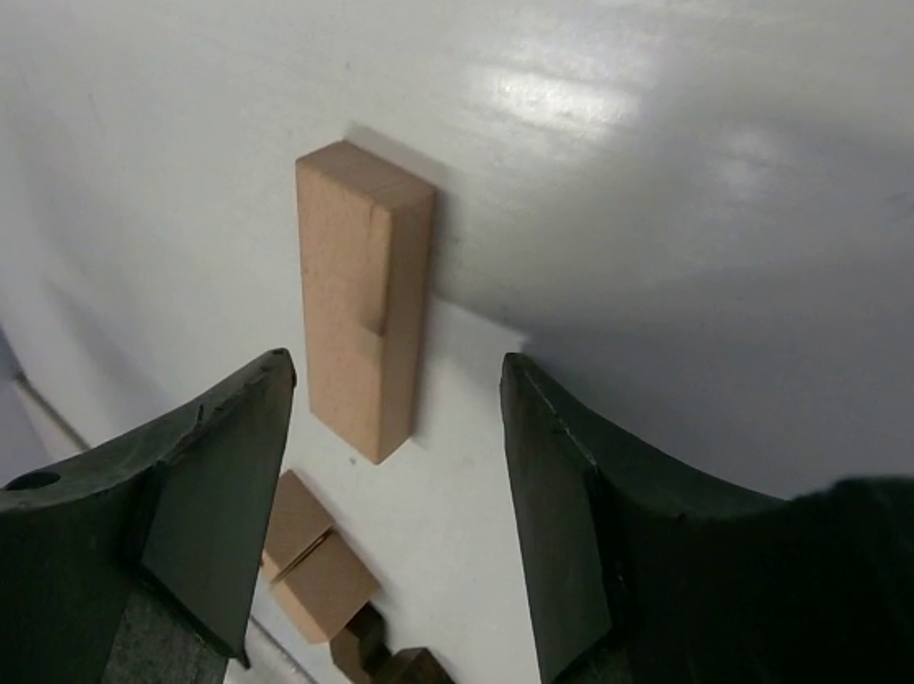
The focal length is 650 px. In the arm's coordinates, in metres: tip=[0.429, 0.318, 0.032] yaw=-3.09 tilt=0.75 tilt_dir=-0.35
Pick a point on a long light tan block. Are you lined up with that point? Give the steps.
Long light tan block: at (366, 212)
Spot straight below the gripper: (443, 331)
Offset right in the image ≈ -0.007 m
Offset up in the image ≈ 0.038 m
Image right, in the arm's axes = (cos(yaw), sin(yaw)) = (cos(-3.09), sin(-3.09)) = (-0.999, -0.052)
Image up, in the arm's axes = (-sin(yaw), cos(yaw)) = (0.052, -0.999)
Move = offset right × image right + offset up × image up = -0.007 × (-0.999, -0.052) + 0.038 × (0.052, -0.999) = (0.009, -0.038) m
Target = tip + move = (0.429, 0.318) + (0.009, -0.038) = (0.438, 0.280) m
Distance to move = √(0.009² + (-0.038)²) = 0.039 m
Lined up (within 0.02 m)? 0.039 ≥ 0.02, so no
